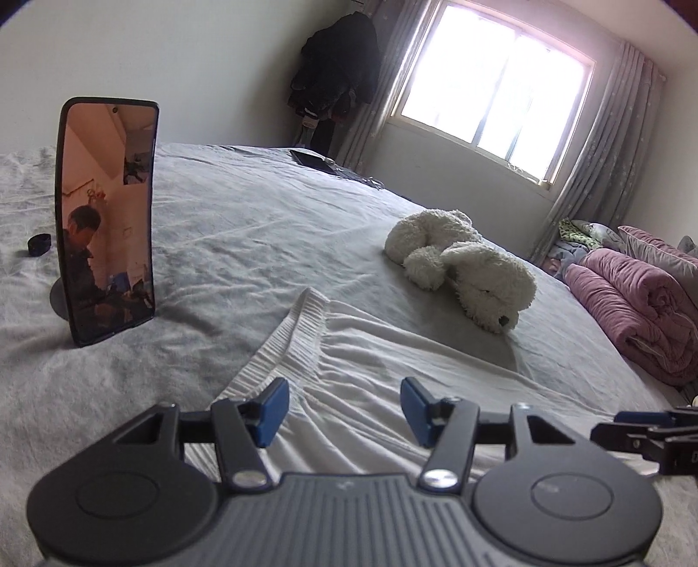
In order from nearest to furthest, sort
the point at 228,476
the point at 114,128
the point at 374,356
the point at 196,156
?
the point at 228,476 < the point at 114,128 < the point at 374,356 < the point at 196,156

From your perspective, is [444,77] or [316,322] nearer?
[316,322]

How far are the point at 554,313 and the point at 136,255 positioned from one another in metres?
0.883

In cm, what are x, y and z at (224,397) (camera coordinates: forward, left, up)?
(18.2, 7.1, -5.4)

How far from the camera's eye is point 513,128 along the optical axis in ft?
6.779

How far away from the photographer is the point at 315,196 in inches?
30.83

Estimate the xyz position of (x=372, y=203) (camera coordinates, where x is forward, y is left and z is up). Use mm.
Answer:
(969, -88, 318)

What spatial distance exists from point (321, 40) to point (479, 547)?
2.647m

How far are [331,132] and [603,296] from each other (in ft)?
7.170

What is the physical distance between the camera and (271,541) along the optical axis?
0.041 metres

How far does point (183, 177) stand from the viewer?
0.535 meters

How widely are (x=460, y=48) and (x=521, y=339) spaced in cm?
269.8

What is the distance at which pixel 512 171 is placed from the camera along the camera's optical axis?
6.825 ft

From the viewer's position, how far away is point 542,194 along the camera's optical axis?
203.6 centimetres

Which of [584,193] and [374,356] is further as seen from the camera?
[584,193]

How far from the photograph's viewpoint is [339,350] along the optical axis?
0.265 metres

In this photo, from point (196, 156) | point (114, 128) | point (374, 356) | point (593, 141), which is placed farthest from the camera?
point (593, 141)

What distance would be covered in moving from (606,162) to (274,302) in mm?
2659

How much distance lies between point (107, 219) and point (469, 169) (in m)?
2.506

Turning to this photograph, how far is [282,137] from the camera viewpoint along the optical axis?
7.369ft

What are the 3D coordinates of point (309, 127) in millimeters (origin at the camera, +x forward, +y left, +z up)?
(2179, 261, 1349)

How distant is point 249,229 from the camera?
0.425 m

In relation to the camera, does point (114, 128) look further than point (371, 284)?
No
